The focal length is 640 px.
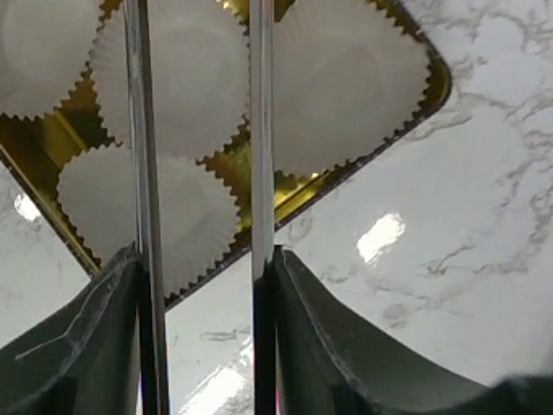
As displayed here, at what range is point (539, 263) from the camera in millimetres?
313

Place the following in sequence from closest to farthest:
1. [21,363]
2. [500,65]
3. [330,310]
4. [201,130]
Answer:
[21,363] < [330,310] < [201,130] < [500,65]

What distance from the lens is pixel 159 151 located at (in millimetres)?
275

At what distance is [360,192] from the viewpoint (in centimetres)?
31.0

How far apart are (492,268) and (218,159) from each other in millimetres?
142

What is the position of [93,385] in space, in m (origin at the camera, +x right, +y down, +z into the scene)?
(-0.021, 0.021, 0.073)

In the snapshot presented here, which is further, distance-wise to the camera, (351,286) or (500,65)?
(351,286)

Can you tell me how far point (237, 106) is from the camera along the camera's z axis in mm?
269

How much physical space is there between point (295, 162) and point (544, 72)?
120 mm

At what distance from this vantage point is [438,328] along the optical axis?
0.322 meters

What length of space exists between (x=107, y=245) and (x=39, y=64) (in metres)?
0.086

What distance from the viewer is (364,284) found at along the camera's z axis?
1.046ft

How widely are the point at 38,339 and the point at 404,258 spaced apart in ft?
0.800

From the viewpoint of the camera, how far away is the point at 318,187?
268 millimetres

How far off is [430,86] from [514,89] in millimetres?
60

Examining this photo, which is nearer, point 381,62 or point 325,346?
point 325,346

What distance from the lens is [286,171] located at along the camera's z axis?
278 mm

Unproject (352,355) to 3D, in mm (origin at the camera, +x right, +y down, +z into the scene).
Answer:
(10, 20, 87)

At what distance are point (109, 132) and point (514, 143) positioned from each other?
0.185 m

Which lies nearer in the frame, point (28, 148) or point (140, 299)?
point (140, 299)

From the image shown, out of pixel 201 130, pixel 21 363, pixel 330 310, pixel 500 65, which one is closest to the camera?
pixel 21 363

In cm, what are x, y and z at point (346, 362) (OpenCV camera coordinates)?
(0.9, 2.0, 8.5)

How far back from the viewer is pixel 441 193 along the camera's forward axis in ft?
1.011
